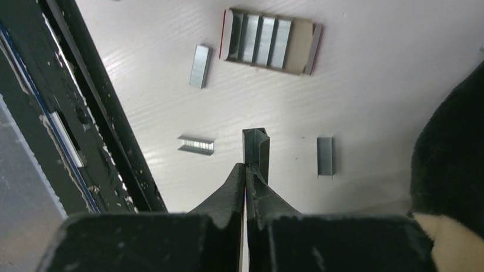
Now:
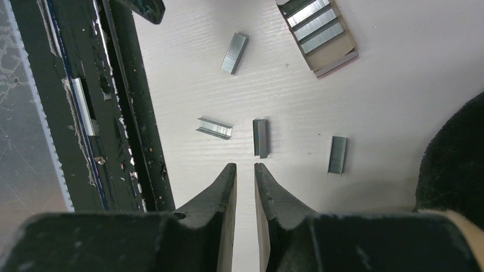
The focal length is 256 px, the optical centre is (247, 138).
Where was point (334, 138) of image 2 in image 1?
[319, 139]
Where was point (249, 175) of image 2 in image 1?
hidden
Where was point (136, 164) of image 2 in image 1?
[128, 189]
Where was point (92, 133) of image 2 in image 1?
[81, 164]
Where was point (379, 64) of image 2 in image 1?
[354, 55]
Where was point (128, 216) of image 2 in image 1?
on the gripper
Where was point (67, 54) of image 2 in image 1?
[39, 90]
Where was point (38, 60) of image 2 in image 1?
[13, 100]
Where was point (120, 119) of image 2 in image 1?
[104, 147]
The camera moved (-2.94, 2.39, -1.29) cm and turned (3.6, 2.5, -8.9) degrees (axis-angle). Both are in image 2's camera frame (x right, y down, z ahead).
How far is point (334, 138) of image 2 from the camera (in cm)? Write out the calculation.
Same point in image 1: (319, 139)
Lens distortion: small
Without the rotation = (319, 139) rotated by (-3.6, -2.5, 8.9) degrees = (305, 165)
Disparity in x = 305 - 334 = -29 px
Pixels from centre = 305 - 247 = 58 px
Depth = (focal length * move right - pixels from centre * move ahead) / disparity = (256 * (-2.94) - 58 * (-1.29)) / (-29) = (-752.64 - (-74.82)) / (-29) = -677.82 / (-29) = 23.4 cm
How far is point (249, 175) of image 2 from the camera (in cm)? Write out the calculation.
Same point in image 1: hidden, so can't triangulate
Estimated depth: about 26.8 cm
